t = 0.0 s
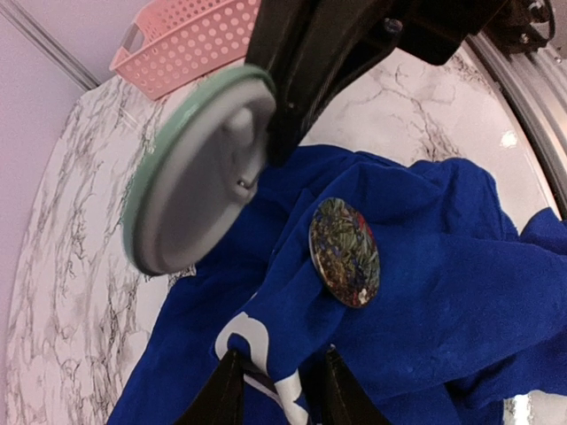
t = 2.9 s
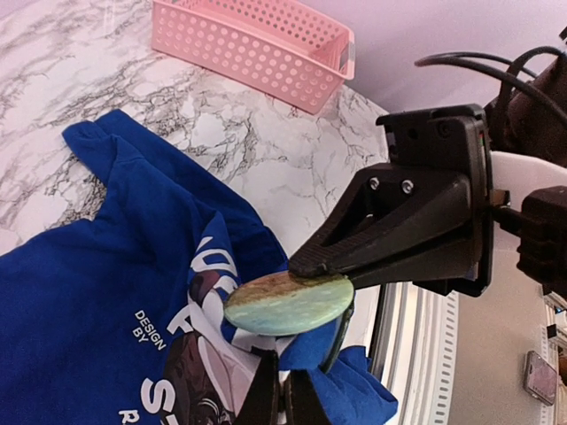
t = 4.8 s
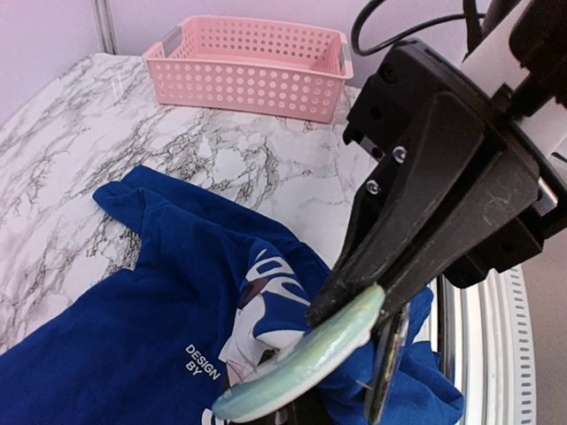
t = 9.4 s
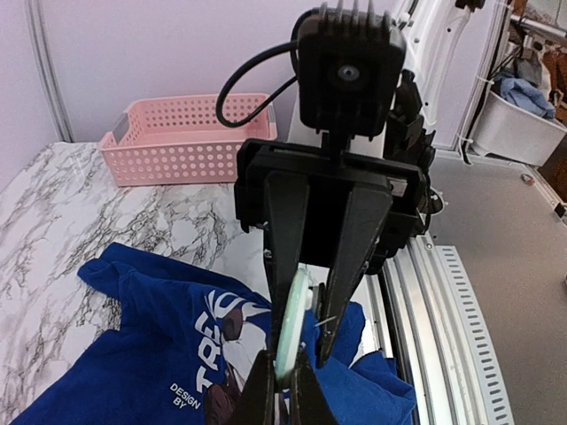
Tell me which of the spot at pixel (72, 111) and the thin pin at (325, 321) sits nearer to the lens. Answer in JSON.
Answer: {"value": "thin pin at (325, 321)"}
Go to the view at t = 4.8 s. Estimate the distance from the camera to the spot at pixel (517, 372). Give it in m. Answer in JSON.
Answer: {"value_m": 0.233}
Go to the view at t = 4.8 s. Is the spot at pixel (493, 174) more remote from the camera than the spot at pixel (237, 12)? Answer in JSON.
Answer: {"value": false}
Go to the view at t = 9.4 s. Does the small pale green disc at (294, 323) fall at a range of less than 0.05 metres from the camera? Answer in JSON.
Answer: {"value": false}
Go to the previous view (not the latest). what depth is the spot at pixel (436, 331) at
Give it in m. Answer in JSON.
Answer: {"value_m": 0.280}
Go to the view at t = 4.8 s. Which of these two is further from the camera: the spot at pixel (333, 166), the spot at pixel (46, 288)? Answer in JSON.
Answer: {"value": "spot at pixel (333, 166)"}
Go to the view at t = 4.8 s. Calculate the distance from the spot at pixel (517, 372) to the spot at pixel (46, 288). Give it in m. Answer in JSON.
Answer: {"value_m": 0.510}
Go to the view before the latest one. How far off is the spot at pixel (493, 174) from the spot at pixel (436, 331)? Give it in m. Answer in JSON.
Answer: {"value_m": 0.273}
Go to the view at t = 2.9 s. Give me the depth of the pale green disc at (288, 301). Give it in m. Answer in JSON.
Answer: {"value_m": 0.096}
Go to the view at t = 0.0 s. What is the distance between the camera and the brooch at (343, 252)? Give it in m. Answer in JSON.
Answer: {"value_m": 0.109}
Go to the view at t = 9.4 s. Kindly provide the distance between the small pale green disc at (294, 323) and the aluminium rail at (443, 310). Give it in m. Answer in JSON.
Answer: {"value_m": 0.343}
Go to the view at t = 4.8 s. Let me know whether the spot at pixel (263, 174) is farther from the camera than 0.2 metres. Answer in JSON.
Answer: {"value": true}
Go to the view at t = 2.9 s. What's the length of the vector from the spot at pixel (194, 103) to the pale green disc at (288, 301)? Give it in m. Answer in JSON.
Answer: {"value_m": 0.320}
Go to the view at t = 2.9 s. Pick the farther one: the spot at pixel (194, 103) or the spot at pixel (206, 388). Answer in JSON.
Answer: {"value": "spot at pixel (194, 103)"}
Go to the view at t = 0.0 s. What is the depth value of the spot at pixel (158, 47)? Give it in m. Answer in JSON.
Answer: {"value_m": 0.315}
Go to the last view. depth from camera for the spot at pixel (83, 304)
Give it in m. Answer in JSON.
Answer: {"value_m": 0.306}
